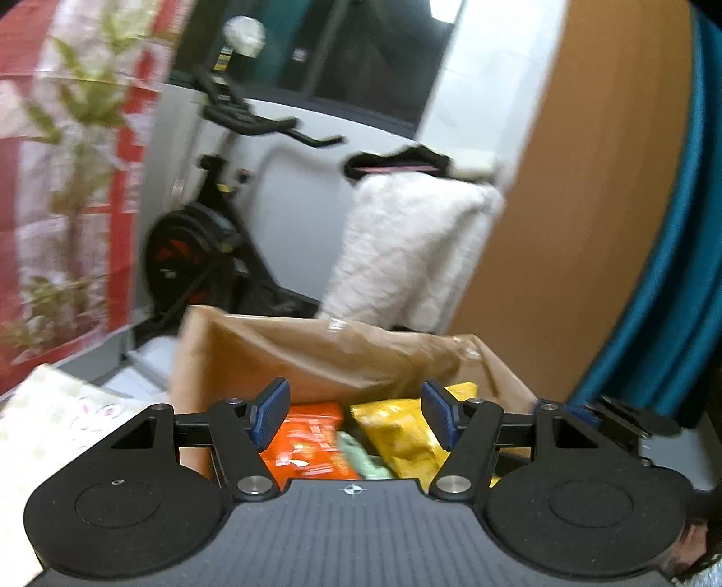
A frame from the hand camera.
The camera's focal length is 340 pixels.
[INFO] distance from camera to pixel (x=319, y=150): 117.4 centimeters.
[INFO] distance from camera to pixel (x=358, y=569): 4.0 centimeters.
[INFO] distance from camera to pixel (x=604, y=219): 47.3 centimeters.
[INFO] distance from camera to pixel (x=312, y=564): 4.1 centimeters.
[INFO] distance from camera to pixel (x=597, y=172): 45.0 centimeters.
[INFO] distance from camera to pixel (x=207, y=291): 112.8 centimeters.
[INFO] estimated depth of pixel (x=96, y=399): 35.5 centimeters.
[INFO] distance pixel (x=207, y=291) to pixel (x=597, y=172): 117.9 centimeters.
